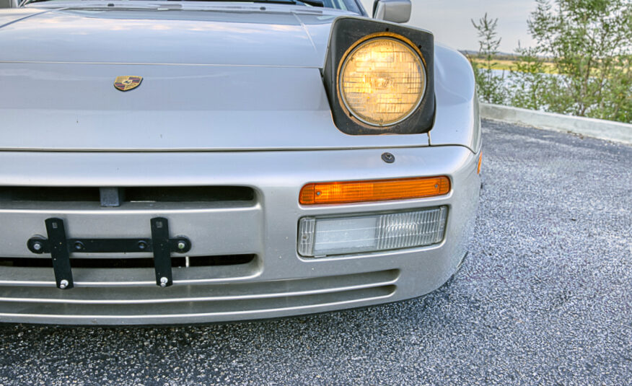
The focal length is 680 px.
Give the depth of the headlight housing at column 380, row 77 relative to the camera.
The picture puts the headlight housing at column 380, row 77 at a depth of 1.28m.

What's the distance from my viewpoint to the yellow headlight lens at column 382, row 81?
The z-distance from the camera to the yellow headlight lens at column 382, row 81 is 1.28m.

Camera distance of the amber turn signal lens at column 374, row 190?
The z-distance from the camera to the amber turn signal lens at column 374, row 190 is 1.26m.

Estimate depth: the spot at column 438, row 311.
The spot at column 438, row 311 has a depth from the camera of 1.67m.

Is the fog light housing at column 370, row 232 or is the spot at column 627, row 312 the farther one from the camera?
Of the pair the fog light housing at column 370, row 232 and the spot at column 627, row 312, the one farther out is the spot at column 627, row 312.

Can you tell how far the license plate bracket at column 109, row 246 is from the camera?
Along the camera's viewing axis, the license plate bracket at column 109, row 246 is 1.23m out.

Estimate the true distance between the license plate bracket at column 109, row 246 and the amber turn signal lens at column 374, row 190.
The actual distance between the license plate bracket at column 109, row 246 and the amber turn signal lens at column 374, row 190 is close to 0.49m.

